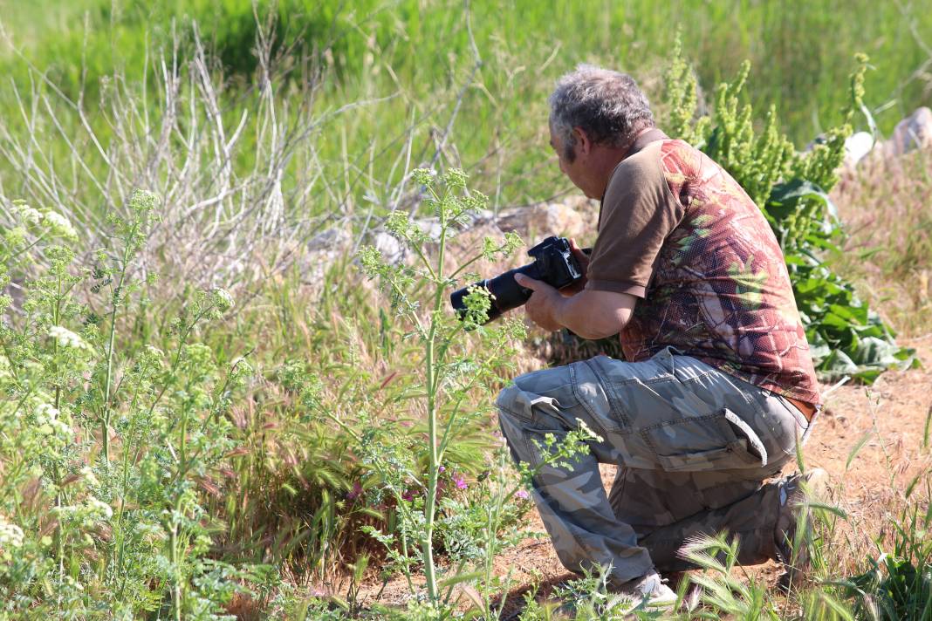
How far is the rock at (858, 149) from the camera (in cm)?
1271.9
